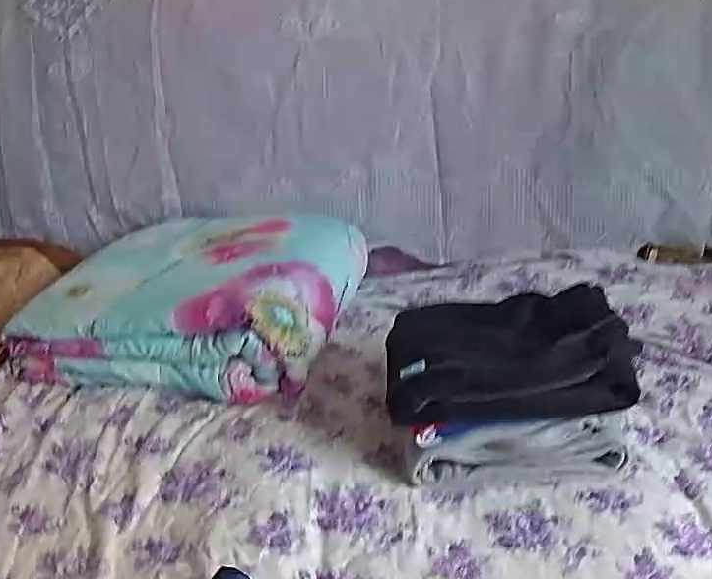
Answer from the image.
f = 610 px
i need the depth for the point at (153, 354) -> 698 mm
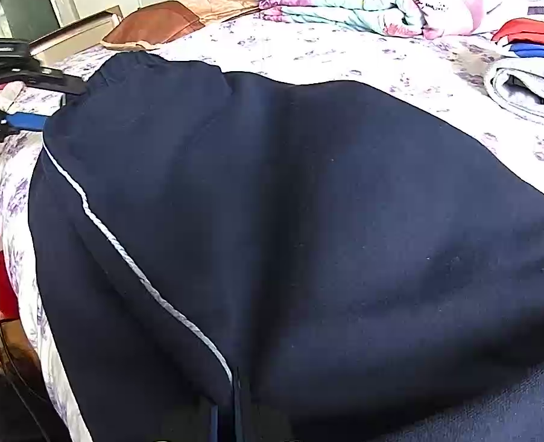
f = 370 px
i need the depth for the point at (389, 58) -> 390 mm
